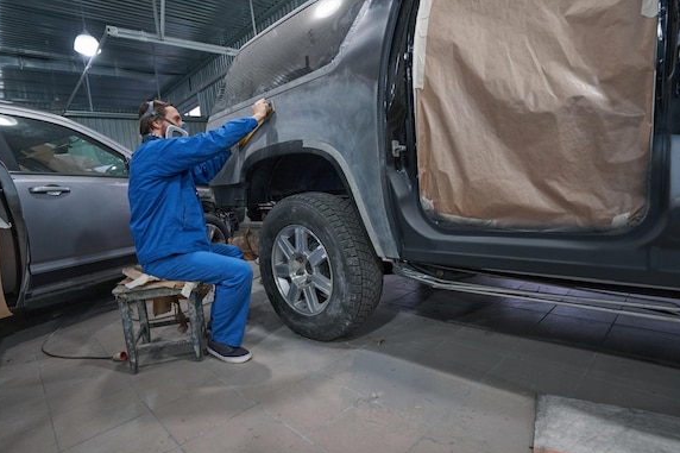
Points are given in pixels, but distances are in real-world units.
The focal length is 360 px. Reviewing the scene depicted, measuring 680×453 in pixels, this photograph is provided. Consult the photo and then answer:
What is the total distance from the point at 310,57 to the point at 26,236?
2225 millimetres

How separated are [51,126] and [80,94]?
40.8 feet

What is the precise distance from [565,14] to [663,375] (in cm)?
169

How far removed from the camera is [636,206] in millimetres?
1230

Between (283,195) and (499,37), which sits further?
(283,195)

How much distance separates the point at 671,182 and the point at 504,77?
0.65 metres

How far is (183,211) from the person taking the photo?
2.21 m

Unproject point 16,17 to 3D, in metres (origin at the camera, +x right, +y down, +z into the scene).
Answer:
(-6.18, -3.99, 6.95)

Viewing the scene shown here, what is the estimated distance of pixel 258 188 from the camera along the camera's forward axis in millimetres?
2692

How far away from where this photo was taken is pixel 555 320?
95.8 inches

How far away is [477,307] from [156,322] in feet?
7.53

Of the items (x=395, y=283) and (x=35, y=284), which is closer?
(x=35, y=284)

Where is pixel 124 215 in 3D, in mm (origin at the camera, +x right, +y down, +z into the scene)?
(-1972, -97, 3324)

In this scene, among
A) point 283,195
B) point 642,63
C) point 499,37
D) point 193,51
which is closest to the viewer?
point 642,63

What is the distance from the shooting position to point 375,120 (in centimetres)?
179

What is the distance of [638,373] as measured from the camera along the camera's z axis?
1.75 metres

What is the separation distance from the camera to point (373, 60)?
1.78 metres

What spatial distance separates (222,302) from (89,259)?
1.61 m

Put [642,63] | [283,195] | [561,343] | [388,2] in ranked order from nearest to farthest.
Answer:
[642,63], [388,2], [561,343], [283,195]

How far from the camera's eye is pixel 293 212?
2.24 metres

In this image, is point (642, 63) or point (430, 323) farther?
point (430, 323)

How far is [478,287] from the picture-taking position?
166 cm

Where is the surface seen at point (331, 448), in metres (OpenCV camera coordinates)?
(-0.03, 0.86, 1.40)
